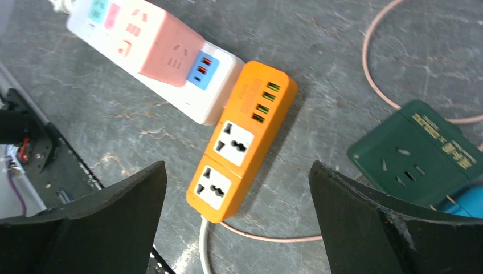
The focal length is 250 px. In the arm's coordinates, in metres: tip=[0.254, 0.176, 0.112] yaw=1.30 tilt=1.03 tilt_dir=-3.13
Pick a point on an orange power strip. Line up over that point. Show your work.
Orange power strip: at (265, 89)
Spot straight below the gripper: (284, 162)
Gap right in the image ≈ -0.008 m
Gap up in the image ≈ 0.065 m
Image right, in the arm's axes = (cos(yaw), sin(yaw)) = (cos(1.30), sin(1.30)) = (0.267, 0.964)
Image up, in the arm's axes = (-sin(yaw), cos(yaw)) = (-0.964, 0.267)
Move = gap right × image right + gap up × image up = -0.008 × (0.267, 0.964) + 0.065 × (-0.964, 0.267) = (-0.065, 0.010) m
New position = tip + move = (0.254, 0.176) + (-0.065, 0.010) = (0.189, 0.186) m
Distance to move = √((-0.065)² + 0.010²) = 0.066 m
Lined up already (within 0.02 m)? 0.066 ≥ 0.02, so no
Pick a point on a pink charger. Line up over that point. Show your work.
Pink charger: at (156, 45)
Spot straight below the gripper: (284, 162)
Gap right in the image ≈ -0.087 m
Gap up in the image ≈ 0.101 m
Image right, in the arm's axes = (cos(yaw), sin(yaw)) = (cos(1.30), sin(1.30)) = (0.267, 0.964)
Image up, in the arm's axes = (-sin(yaw), cos(yaw)) = (-0.964, 0.267)
Move = gap right × image right + gap up × image up = -0.087 × (0.267, 0.964) + 0.101 × (-0.964, 0.267) = (-0.121, -0.057) m
New position = tip + move = (0.254, 0.176) + (-0.121, -0.057) = (0.133, 0.119) m
Distance to move = √((-0.121)² + (-0.057)²) = 0.134 m
Lined up already (within 0.02 m)? 0.134 ≥ 0.02, so no
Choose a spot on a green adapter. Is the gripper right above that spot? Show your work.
Green adapter: at (414, 157)
Spot straight below the gripper: (284, 162)
Gap right in the image ≈ 0.097 m
Gap up in the image ≈ 0.004 m
Image right, in the arm's axes = (cos(yaw), sin(yaw)) = (cos(1.30), sin(1.30)) = (0.267, 0.964)
Image up, in the arm's axes = (-sin(yaw), cos(yaw)) = (-0.964, 0.267)
Move = gap right × image right + gap up × image up = 0.097 × (0.267, 0.964) + 0.004 × (-0.964, 0.267) = (0.022, 0.095) m
New position = tip + move = (0.254, 0.176) + (0.022, 0.095) = (0.276, 0.271) m
Distance to move = √(0.022² + 0.095²) = 0.098 m
Lined up (within 0.02 m)? 0.098 ≥ 0.02, so no
